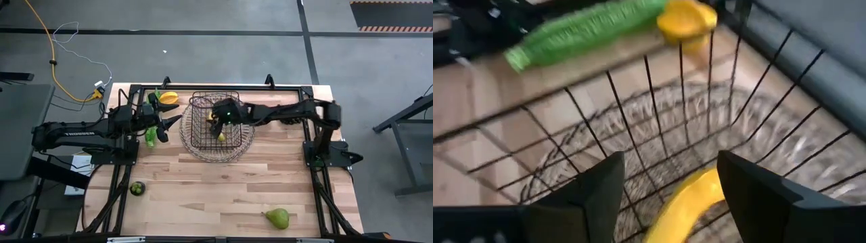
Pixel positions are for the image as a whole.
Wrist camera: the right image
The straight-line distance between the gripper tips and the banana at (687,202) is 7.9 cm.
